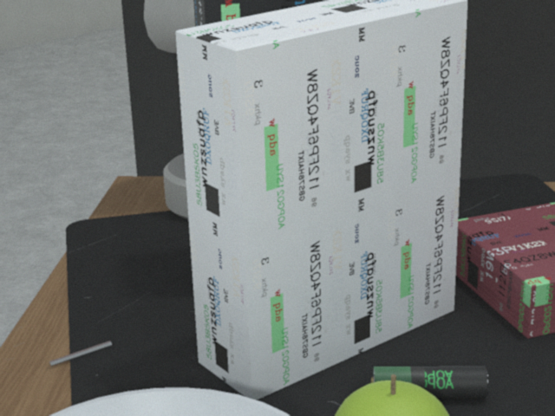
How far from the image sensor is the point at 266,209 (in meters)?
0.562

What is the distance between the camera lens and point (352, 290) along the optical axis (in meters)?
0.625

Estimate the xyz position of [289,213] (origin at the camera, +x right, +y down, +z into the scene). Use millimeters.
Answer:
(7, 3, 573)

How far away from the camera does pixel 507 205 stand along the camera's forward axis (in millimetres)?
853

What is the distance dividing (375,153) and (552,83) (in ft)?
1.432

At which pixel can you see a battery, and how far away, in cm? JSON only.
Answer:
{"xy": [440, 380], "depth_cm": 59.0}

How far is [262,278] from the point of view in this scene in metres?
0.575

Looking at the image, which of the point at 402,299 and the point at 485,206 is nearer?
the point at 402,299

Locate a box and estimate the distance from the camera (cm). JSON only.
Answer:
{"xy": [320, 181], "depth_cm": 58.0}

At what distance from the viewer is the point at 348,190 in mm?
596

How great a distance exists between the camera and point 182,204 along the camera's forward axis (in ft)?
2.754

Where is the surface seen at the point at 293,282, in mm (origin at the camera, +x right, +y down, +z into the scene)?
(9, 43, 592)

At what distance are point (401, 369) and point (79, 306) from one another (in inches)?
9.55

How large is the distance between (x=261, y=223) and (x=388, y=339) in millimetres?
147

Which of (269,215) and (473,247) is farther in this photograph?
(473,247)

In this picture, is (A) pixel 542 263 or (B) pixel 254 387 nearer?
(B) pixel 254 387

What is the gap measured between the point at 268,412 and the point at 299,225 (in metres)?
0.111

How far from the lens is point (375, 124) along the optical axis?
1.948 feet

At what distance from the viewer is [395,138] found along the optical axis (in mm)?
607
